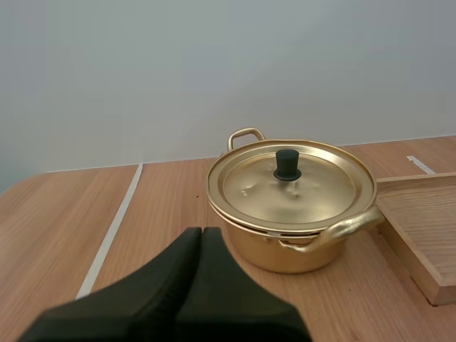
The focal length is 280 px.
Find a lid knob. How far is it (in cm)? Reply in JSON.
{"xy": [286, 164], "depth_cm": 27.1}
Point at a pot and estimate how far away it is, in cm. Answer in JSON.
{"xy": [279, 249], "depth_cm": 24.2}
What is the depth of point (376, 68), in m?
0.43
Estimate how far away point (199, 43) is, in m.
0.40
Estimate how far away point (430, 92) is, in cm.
45.7
